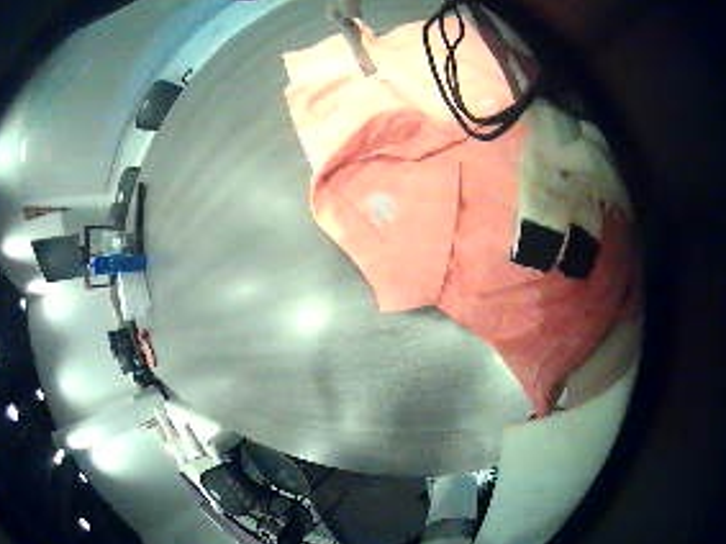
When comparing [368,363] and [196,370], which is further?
[196,370]

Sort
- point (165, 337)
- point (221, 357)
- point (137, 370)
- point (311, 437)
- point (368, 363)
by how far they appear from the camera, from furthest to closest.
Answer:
point (137, 370) > point (165, 337) > point (221, 357) > point (311, 437) > point (368, 363)

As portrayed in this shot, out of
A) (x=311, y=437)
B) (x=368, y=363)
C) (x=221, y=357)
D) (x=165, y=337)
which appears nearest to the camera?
(x=368, y=363)

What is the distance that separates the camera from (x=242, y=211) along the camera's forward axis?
0.26 meters

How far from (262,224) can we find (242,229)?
1.84 inches

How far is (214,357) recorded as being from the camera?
0.990ft

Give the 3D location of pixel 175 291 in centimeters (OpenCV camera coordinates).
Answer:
(-48.2, 3.7, 34.4)

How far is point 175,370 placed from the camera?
387mm

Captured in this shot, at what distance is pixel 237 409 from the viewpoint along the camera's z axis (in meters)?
0.29

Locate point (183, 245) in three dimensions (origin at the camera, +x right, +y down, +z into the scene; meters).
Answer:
(-0.409, -0.081, 0.321)

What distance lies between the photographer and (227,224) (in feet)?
0.89

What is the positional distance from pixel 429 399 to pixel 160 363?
38.26 inches

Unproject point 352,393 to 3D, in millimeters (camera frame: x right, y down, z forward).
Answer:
(-5, 155, 220)

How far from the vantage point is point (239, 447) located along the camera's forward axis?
0.74 meters

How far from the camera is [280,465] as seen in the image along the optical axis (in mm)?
704

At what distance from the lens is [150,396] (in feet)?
5.82

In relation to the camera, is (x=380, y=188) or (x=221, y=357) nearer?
(x=380, y=188)

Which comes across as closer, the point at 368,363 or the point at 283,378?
the point at 368,363

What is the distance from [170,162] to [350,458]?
2.842ft

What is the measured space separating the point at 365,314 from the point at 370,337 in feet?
0.09

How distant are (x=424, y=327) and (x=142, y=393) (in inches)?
208.88

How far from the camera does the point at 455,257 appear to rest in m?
0.17

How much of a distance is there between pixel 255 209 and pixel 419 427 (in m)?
0.38
